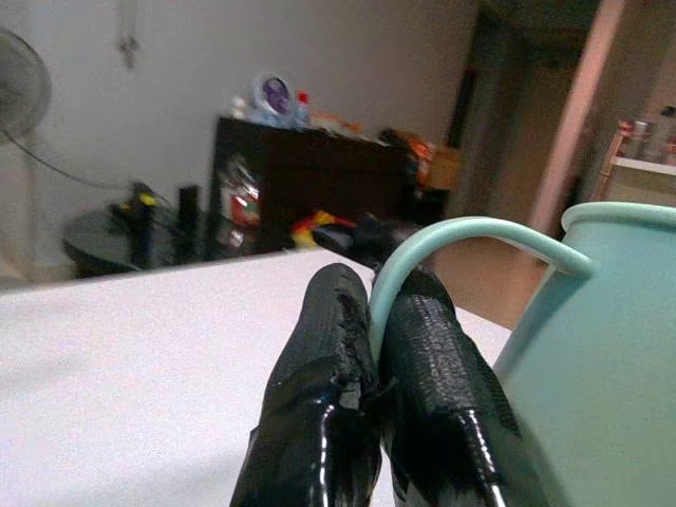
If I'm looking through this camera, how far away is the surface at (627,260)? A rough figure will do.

0.09 m from the camera.

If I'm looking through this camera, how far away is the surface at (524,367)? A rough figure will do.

0.10 m from the camera.

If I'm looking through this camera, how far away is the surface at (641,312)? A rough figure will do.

0.09 m from the camera.

